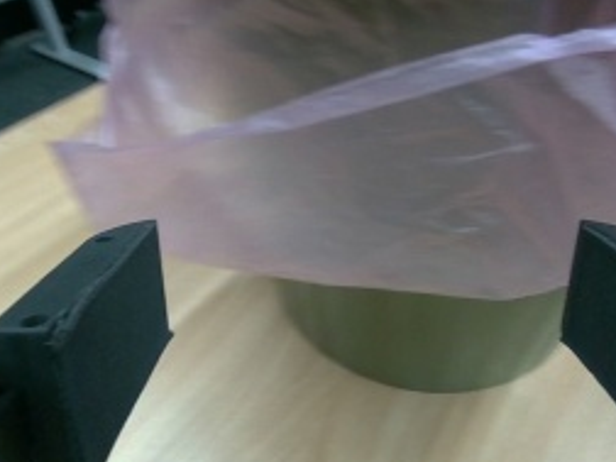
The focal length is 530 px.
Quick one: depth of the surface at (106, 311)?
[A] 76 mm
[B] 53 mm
A

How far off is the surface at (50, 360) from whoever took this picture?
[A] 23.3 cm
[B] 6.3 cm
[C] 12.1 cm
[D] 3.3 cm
B

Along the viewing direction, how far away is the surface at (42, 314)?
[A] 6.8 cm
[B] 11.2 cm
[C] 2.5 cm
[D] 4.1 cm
A

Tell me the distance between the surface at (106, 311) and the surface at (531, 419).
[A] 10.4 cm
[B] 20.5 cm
B

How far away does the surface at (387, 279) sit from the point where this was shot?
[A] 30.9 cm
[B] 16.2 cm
B

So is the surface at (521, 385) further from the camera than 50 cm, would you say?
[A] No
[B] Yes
A

